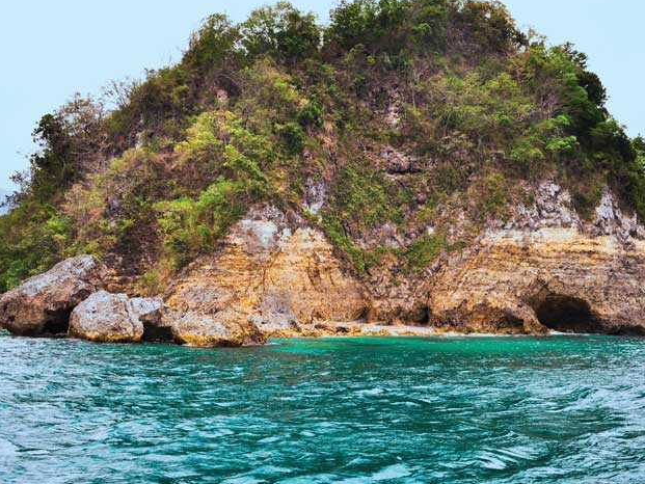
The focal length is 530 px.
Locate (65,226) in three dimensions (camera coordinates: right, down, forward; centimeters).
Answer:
(-1571, -94, 3310)

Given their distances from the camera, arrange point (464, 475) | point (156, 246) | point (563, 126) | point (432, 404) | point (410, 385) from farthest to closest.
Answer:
point (563, 126) → point (156, 246) → point (410, 385) → point (432, 404) → point (464, 475)

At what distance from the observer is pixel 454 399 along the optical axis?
1054 cm

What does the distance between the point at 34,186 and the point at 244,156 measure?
1929 centimetres

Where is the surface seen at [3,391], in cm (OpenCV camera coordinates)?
(-640, 299, 1098)

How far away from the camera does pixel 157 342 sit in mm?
21102

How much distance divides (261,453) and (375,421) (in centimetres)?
238

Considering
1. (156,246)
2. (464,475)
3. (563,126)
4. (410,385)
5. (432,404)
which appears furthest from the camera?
(563,126)

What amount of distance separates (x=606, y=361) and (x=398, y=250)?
17.6 m

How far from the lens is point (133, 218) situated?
3213 centimetres

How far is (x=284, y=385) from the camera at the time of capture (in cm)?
1189

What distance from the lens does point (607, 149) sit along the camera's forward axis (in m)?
37.7

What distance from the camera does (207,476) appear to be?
6148mm

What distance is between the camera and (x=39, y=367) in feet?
46.1

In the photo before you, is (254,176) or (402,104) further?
(402,104)

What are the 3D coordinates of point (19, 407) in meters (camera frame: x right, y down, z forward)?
(-5.30, 2.89, 9.56)

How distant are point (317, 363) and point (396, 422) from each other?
740 cm

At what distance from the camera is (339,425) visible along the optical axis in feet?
27.6

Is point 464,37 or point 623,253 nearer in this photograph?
point 623,253

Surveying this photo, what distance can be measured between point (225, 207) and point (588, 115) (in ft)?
87.7

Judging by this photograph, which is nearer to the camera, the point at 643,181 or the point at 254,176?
the point at 254,176

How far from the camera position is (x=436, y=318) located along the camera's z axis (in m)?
31.2

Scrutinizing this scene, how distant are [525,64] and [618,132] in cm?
851
